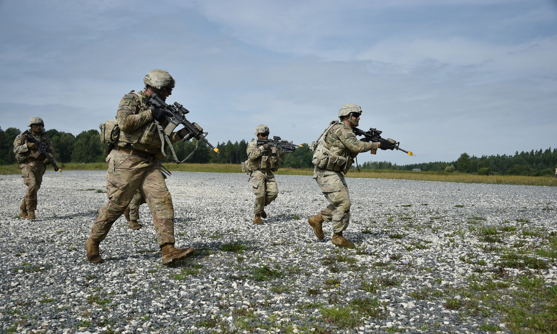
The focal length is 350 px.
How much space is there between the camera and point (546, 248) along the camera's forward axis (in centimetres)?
778

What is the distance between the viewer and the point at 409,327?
4.33m

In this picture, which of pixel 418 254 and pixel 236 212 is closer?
pixel 418 254

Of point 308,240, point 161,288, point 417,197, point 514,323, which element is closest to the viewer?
point 514,323

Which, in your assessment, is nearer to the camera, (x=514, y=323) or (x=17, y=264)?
(x=514, y=323)

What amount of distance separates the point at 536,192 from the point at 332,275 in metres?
26.4

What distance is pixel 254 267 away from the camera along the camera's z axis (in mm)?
6793

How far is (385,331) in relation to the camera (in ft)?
14.0

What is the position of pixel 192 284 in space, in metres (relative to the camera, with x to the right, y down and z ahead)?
(-1.41, 1.93, 5.82)

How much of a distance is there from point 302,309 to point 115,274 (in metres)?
3.57

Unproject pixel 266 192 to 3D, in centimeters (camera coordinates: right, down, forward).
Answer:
(-40, 85, 1185)

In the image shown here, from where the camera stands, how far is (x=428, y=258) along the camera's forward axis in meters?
7.29

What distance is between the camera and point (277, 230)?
1069 centimetres

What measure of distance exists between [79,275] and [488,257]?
786 centimetres

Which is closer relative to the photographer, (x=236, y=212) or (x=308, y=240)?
(x=308, y=240)

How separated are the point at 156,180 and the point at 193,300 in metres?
2.56

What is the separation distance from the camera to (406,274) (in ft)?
20.7

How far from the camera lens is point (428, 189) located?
2838 cm

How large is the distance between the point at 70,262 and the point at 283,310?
4.81m

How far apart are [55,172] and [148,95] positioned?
50.2 m

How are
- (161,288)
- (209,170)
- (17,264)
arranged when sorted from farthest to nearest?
1. (209,170)
2. (17,264)
3. (161,288)

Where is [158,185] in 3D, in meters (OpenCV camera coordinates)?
(-2.27, 0.34, 6.72)

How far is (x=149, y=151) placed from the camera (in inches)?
271
